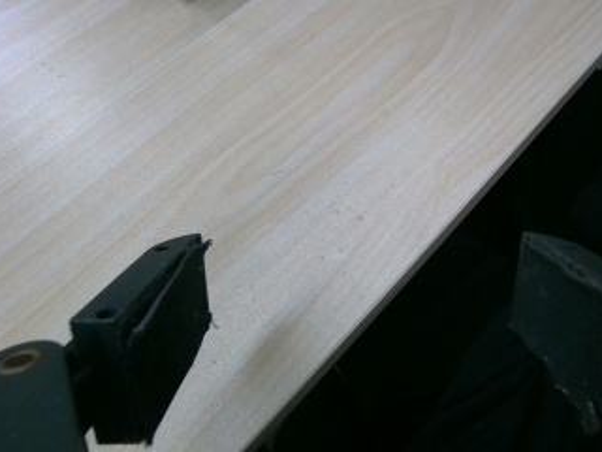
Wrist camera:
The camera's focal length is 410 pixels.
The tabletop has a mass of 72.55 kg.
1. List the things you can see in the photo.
A light wood-grain tabletop and two dark gripper fingers are in view.
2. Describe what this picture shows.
A dark two-fingered gripper is open over the edge of a pale wood-grain tabletop, with a dark area beyond the edge.
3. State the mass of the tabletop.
72.55 kg
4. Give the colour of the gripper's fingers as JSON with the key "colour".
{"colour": "black"}
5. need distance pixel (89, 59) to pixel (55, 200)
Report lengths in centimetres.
7 cm.
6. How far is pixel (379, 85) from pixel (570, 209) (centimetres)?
13 cm.
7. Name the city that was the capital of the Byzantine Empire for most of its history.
Constantinople was the capital of the Byzantine Empire for most of its history.
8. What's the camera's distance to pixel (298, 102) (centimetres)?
16 cm.
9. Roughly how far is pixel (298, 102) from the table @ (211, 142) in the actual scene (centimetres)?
4 cm.
